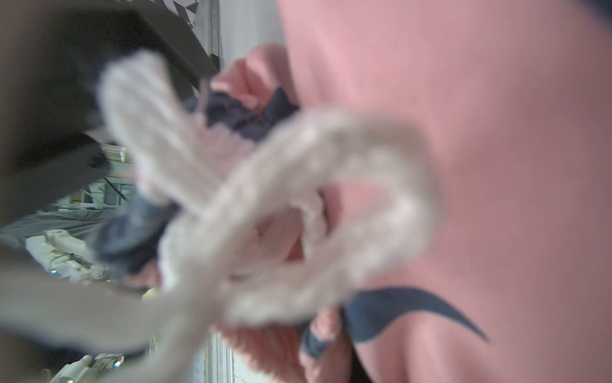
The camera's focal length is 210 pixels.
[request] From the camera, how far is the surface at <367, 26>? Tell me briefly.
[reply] 5.0cm from the camera.
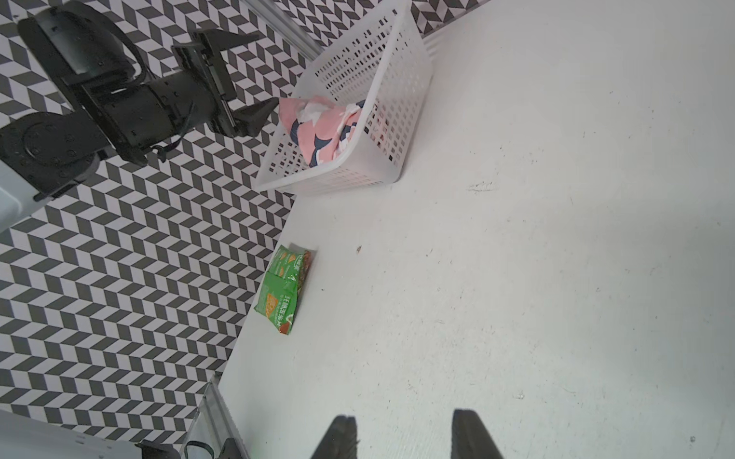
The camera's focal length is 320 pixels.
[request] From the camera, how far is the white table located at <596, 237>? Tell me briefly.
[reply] 23.7cm from the camera.
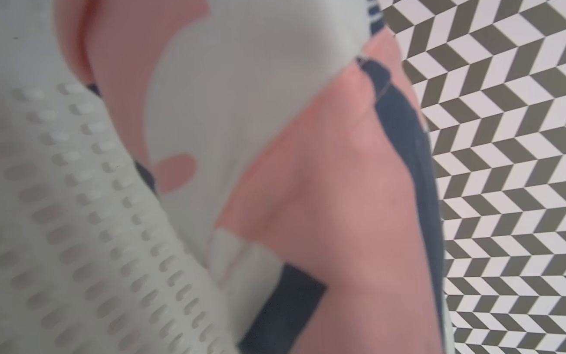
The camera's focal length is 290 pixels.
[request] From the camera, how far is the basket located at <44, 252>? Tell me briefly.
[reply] 15.8cm from the camera.
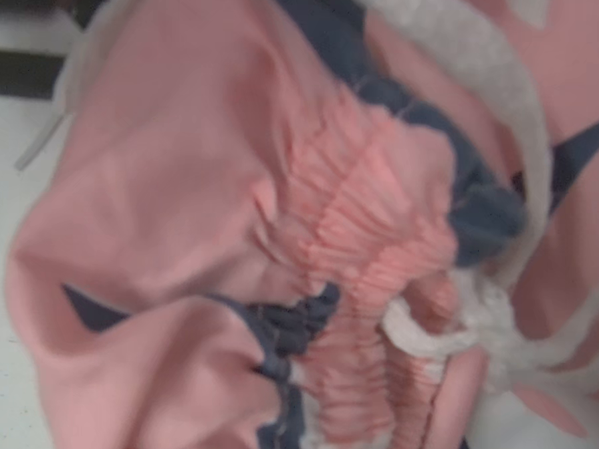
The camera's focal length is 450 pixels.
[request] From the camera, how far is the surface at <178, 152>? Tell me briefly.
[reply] 6.7cm from the camera.
